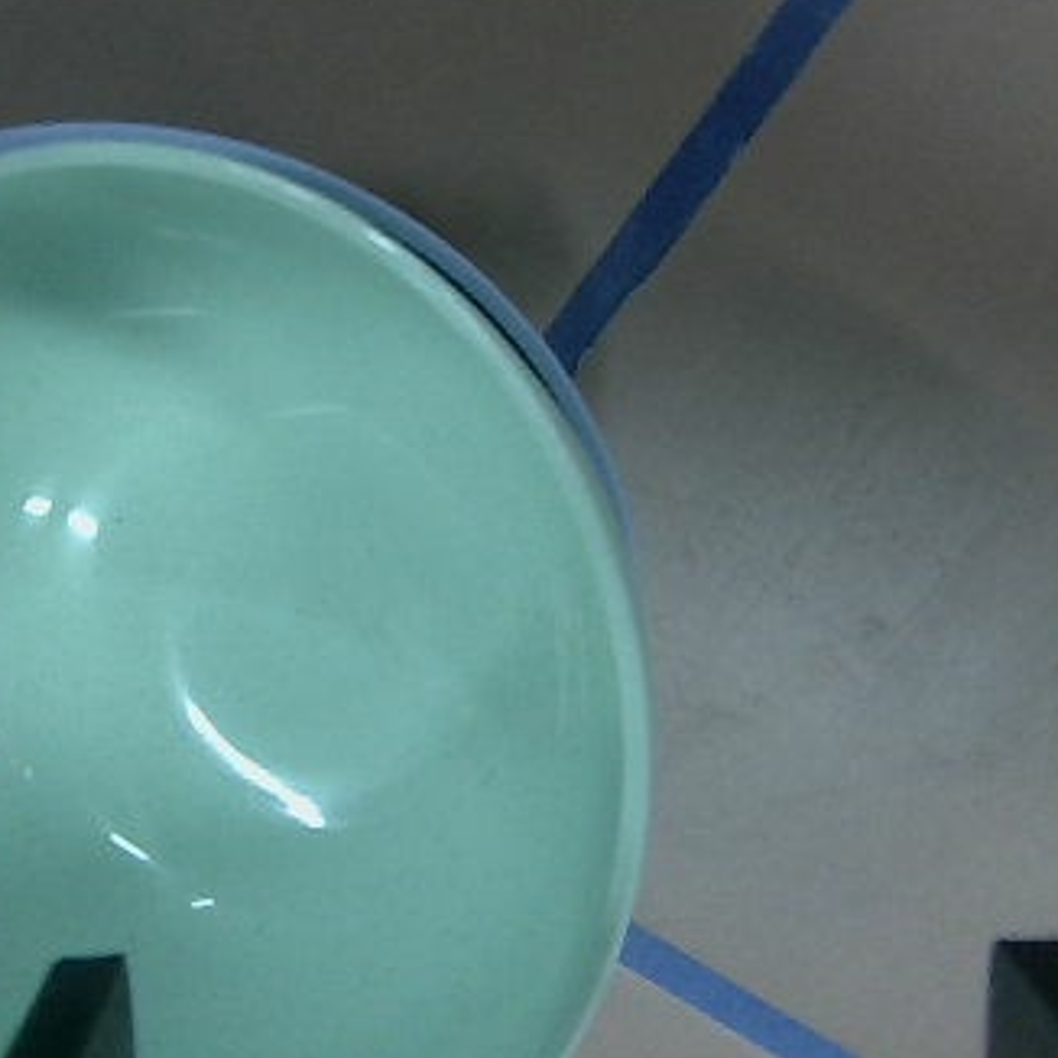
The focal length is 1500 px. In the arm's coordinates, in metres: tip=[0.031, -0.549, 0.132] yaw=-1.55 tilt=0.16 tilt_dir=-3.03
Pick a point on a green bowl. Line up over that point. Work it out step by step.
Green bowl: pixel (147, 592)
Where the gripper would land: (501, 637)
Offset right in the image ≈ -0.065 m
Offset up in the image ≈ -0.002 m
Image right, in the arm's axes = (cos(yaw), sin(yaw)) = (cos(-1.55), sin(-1.55)) = (0.021, -1.000)
Image up, in the arm's axes = (-sin(yaw), cos(yaw)) = (1.000, 0.021)
Move = offset right · image right + offset up · image up = -0.065 · (0.021, -1.000) + (-0.002) · (1.000, 0.021) = (-0.003, 0.065) m
Target = tip + move = (0.031, -0.549) + (-0.003, 0.065) = (0.028, -0.484) m
Distance to move = √((-0.003)² + 0.065²) = 0.065 m
Lined up to begin with (within 0.02 m)? 0.065 ≥ 0.02, so no
